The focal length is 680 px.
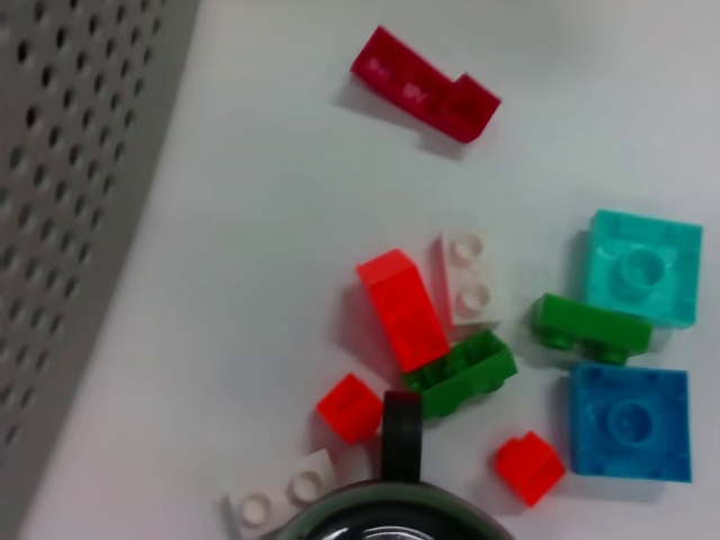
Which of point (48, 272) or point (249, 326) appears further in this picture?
point (249, 326)

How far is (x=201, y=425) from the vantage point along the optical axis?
0.692 feet

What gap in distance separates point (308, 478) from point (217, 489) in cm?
2.8

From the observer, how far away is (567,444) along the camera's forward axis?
0.669 feet

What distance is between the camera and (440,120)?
226 millimetres

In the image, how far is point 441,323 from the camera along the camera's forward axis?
214 mm

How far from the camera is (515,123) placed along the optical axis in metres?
0.230

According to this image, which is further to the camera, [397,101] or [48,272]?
[397,101]

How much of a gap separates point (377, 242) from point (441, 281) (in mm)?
24

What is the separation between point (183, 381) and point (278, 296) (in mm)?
39

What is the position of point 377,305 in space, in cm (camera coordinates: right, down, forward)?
(0.7, 0.9, 20.0)

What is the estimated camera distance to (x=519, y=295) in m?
0.216

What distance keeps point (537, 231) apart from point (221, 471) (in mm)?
124

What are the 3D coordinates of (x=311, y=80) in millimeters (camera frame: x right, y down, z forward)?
(-14, -67, 238)

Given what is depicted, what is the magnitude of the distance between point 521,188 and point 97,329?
14.0cm

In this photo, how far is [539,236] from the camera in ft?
0.723

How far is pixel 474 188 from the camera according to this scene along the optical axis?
8.88 inches

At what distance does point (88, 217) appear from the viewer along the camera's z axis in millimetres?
184

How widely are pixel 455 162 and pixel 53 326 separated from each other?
0.433 ft

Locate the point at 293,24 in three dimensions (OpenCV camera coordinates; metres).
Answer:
(-0.021, -0.089, 0.244)
